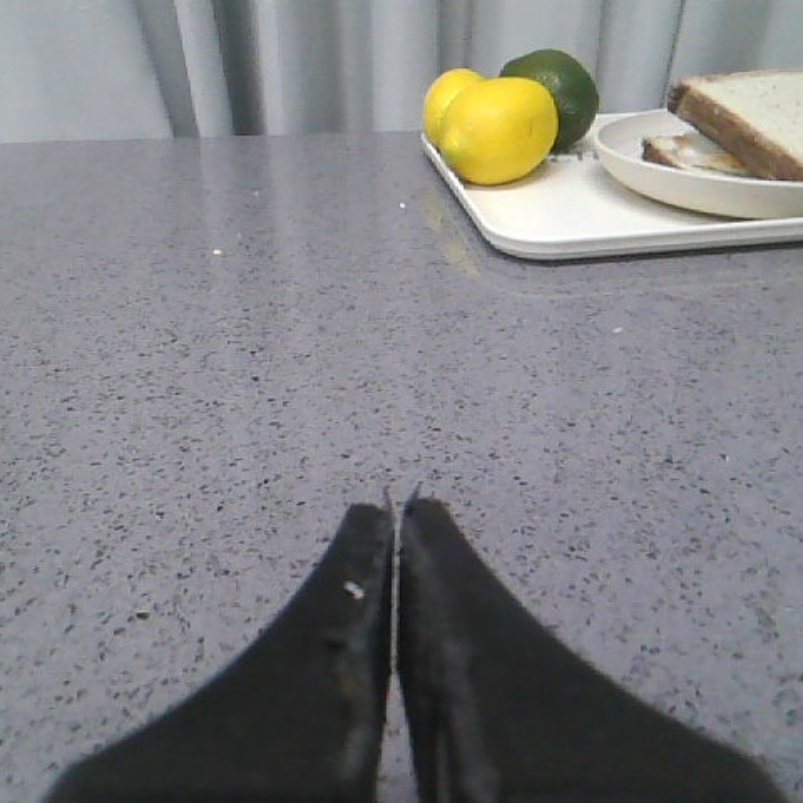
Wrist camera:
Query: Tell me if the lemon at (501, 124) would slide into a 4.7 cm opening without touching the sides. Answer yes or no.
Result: no
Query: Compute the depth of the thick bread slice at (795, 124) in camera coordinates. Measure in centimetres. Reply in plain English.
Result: About 44.1 cm.
